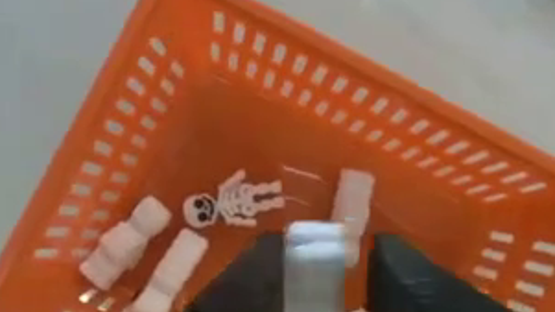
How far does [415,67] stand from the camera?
0.232m

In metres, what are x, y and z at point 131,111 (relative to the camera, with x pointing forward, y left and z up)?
(0.187, 0.045, 0.014)

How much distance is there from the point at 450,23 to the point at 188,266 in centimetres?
13.6

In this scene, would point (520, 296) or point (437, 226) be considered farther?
point (437, 226)

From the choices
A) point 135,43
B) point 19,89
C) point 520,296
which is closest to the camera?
point 135,43

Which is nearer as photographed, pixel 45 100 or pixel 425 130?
pixel 425 130

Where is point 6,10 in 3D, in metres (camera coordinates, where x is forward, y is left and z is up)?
(0.220, 0.099, 0.053)

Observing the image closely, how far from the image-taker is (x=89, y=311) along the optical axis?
7.33 inches

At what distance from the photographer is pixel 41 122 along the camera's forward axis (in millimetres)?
218

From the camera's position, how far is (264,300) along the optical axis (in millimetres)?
77

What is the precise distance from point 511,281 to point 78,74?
0.554 ft

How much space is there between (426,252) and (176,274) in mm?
92

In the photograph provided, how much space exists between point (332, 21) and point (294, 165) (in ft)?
0.190

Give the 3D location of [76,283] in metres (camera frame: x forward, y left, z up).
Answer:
(0.195, 0.066, -0.042)

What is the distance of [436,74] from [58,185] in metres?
0.145

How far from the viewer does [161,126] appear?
21.4 cm

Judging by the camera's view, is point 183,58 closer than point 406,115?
No

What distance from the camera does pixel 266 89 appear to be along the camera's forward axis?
8.57 inches

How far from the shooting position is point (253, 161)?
21.9 centimetres

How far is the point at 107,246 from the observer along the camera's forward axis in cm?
19.9

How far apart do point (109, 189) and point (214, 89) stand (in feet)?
0.173

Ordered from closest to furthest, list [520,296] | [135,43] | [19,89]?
[135,43] < [520,296] < [19,89]

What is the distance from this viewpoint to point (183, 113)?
21.8cm
